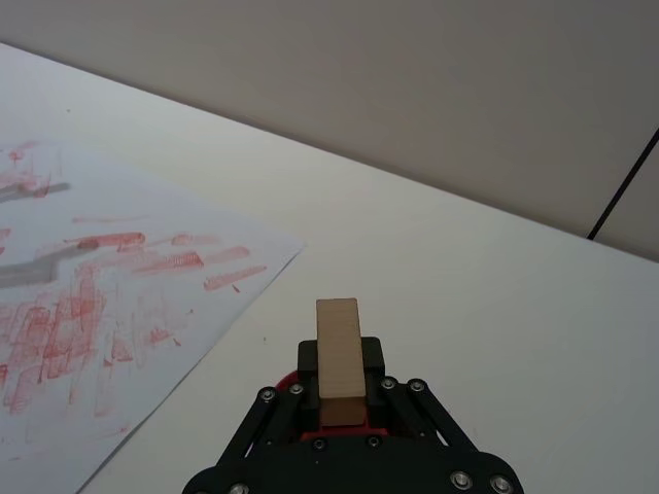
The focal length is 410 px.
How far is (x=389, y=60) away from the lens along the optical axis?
0.358 m

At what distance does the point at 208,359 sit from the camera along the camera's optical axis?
0.217m

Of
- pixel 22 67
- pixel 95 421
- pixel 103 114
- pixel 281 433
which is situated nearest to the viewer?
pixel 281 433

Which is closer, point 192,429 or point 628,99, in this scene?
point 192,429

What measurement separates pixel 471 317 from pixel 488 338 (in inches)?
0.69

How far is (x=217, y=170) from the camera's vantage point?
360 mm

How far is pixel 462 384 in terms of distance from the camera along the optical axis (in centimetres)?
22.4

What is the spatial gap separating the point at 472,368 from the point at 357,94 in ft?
0.887

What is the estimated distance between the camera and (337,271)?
11.05 inches

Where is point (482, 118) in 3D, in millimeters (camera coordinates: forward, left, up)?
(352, -132, 112)

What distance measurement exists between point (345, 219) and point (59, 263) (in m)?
0.200

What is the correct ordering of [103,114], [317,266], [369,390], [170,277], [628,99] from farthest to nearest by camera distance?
[103,114] > [628,99] > [317,266] > [170,277] > [369,390]

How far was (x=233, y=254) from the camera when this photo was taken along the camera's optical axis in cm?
28.0

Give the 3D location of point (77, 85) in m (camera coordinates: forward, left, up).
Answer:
(0.466, 0.296, 0.188)

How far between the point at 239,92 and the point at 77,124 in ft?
0.535

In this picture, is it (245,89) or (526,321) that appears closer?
(526,321)

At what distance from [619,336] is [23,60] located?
698 mm

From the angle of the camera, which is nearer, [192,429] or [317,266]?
[192,429]

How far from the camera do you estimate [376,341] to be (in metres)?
0.161

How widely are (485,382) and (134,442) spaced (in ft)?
0.598

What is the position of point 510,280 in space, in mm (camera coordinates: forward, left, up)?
(293, -130, -24)

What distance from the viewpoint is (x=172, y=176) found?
0.344 m

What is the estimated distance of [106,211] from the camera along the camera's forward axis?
0.300 metres
